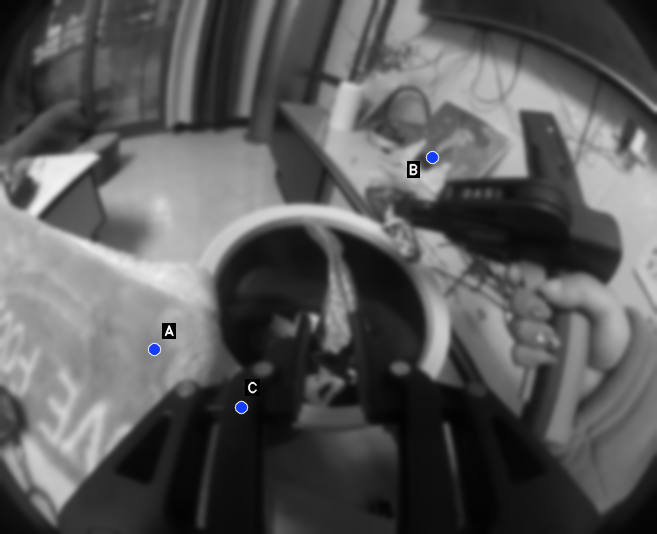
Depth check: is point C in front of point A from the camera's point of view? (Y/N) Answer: Y
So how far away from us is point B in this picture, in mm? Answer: Around 681 mm.
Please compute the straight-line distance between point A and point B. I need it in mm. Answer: That's roughly 794 mm.
